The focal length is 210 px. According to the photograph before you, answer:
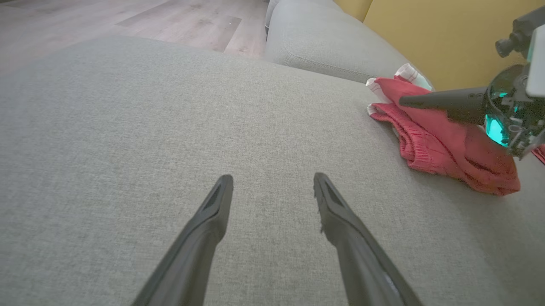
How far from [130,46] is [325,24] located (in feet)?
2.481

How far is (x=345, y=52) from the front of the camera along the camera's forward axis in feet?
2.086

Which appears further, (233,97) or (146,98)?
(233,97)

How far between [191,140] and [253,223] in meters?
0.102

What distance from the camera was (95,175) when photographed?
6.24 inches

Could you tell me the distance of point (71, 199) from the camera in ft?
0.472

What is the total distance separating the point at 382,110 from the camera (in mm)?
275

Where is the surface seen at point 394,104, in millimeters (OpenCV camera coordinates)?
(159, -76, 268)

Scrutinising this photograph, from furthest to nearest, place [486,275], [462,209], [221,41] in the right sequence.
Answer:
1. [221,41]
2. [462,209]
3. [486,275]

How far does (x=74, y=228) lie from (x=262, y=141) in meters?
0.163

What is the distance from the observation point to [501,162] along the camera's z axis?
209 mm

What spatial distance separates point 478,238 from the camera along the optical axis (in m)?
0.195

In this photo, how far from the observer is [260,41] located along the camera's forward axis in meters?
1.673

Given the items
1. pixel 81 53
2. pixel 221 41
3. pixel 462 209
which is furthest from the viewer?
pixel 221 41

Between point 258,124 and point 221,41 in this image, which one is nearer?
point 258,124

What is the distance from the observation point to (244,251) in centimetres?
14.7

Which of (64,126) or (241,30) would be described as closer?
(64,126)

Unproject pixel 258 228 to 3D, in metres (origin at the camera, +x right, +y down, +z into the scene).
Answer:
(-0.011, 0.051, 0.159)

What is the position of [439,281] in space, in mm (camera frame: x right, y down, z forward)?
(137, 98, 163)

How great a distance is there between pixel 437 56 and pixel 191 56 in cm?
88.1

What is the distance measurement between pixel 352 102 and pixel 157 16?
1.961 metres

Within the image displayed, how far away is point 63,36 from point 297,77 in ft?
4.967

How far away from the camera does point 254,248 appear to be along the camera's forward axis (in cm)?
15.0
